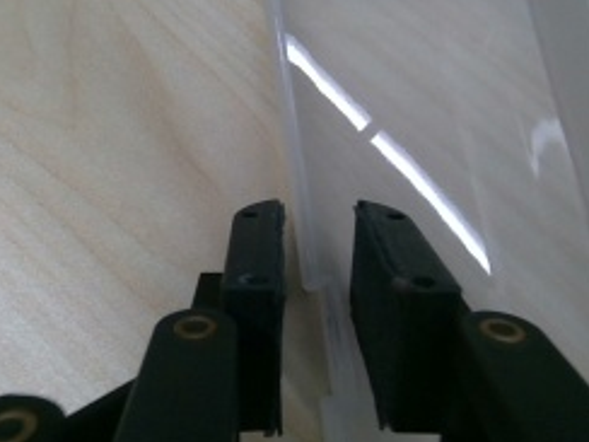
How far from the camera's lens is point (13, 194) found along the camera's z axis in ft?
0.367

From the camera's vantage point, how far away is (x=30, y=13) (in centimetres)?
12.1

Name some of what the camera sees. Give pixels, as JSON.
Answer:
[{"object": "clear plastic box", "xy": [428, 97]}]

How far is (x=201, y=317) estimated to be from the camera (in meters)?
0.070

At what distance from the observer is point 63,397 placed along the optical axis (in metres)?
0.104

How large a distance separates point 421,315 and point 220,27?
3.50 inches

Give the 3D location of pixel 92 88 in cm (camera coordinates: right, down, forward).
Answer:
(-4.7, -3.1, 11.9)

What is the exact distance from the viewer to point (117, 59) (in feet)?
0.399

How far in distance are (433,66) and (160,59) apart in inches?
2.63

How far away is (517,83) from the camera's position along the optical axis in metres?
0.133

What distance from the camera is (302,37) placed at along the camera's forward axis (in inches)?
5.07

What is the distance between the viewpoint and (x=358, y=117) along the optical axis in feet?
0.413

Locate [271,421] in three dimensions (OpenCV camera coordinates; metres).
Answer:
(-0.003, 0.030, 0.078)

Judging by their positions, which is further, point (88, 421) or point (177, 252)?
point (177, 252)

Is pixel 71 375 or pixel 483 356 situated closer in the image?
pixel 483 356

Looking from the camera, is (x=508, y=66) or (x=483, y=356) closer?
(x=483, y=356)

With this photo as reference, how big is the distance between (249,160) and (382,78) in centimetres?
3.9
